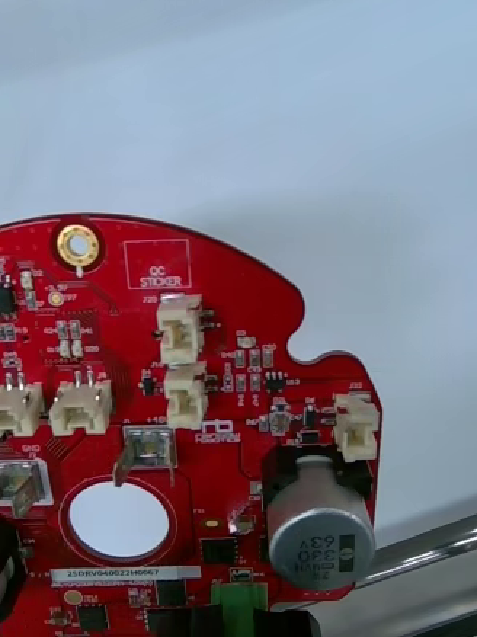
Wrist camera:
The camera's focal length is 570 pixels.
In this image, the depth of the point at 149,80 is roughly 15.7 centimetres.
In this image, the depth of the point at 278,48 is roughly 16.0 centimetres.
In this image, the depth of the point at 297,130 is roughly 16.7 centimetres.
